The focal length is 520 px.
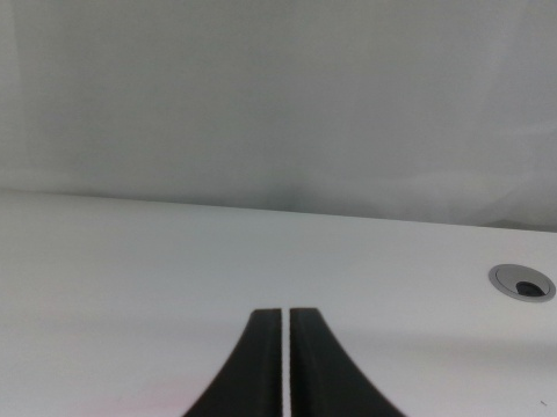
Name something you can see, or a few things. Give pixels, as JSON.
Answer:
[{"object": "small round grey cable grommet", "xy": [522, 282]}]

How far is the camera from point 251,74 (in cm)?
52.0

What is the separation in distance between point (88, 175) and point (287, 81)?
0.791 feet

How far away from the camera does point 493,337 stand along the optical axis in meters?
0.42

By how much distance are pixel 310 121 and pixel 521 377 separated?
30.2 centimetres

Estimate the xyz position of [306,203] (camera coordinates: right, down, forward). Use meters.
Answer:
(0.032, -0.006, 0.595)

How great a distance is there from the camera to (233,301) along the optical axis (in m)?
0.43

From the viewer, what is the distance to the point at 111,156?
1.849 feet

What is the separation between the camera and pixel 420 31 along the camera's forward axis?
50.3cm

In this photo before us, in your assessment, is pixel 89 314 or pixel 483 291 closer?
pixel 89 314

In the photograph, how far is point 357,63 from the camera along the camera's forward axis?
51.6 cm

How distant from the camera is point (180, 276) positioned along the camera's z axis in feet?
1.51

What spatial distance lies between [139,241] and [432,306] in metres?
0.28

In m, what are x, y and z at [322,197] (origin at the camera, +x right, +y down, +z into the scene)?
(0.049, -0.012, 0.592)

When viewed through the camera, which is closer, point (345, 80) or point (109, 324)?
point (109, 324)

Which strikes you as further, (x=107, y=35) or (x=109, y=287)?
(x=107, y=35)

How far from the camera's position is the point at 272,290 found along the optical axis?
1.475 feet

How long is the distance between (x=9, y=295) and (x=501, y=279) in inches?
16.70
